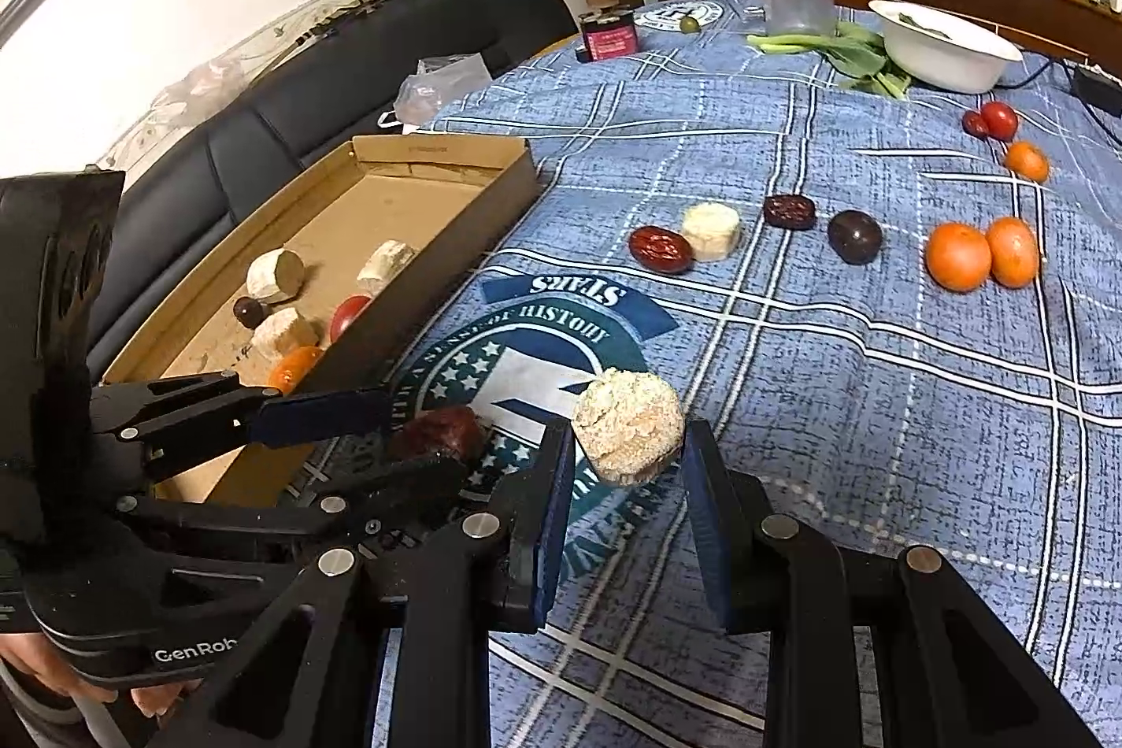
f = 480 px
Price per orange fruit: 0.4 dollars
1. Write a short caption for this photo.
Gripper sorting produce on a blue tablecloth
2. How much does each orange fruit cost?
0.4 dollars
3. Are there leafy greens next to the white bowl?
Yes, some green leaves with pale stems lie beside the bowl.
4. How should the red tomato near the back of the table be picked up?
Gently, without squeezing it hard.
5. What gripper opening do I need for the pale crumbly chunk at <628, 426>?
2.7cm
